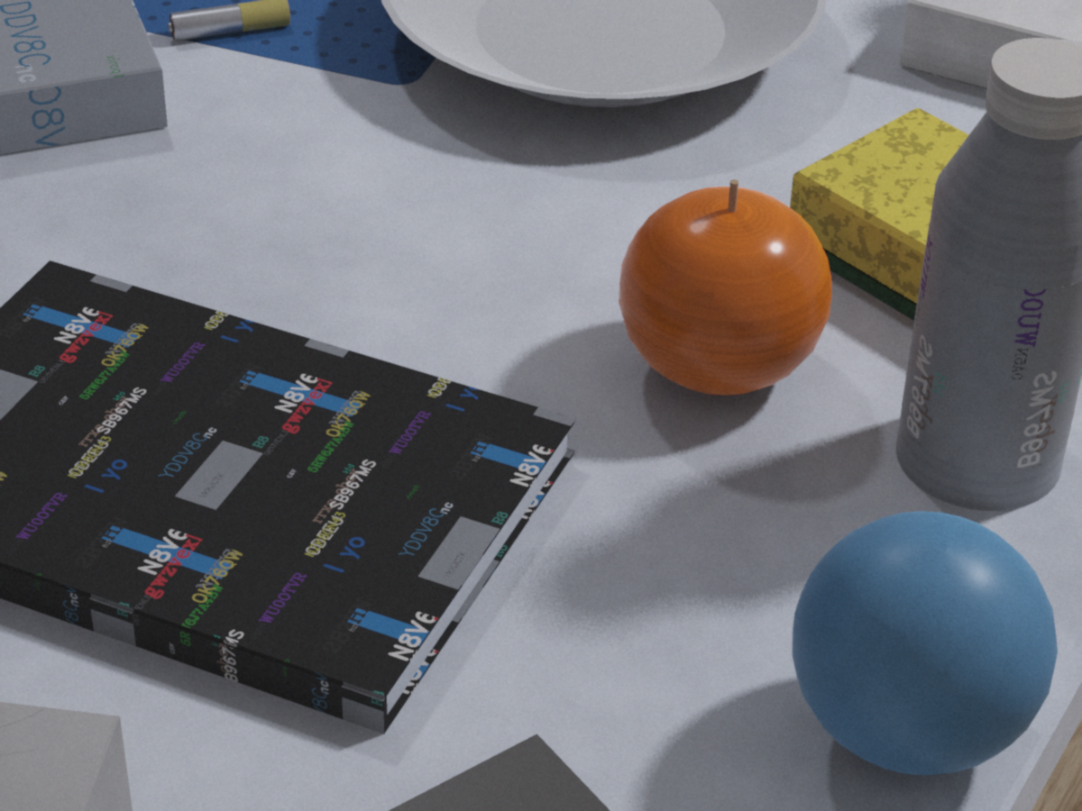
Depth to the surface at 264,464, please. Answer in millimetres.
685 millimetres from the camera.
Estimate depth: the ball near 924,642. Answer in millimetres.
The depth is 574 millimetres.
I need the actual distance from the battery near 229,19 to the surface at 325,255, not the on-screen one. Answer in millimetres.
Roughly 145 millimetres in a straight line.
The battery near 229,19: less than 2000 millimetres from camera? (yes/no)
Yes
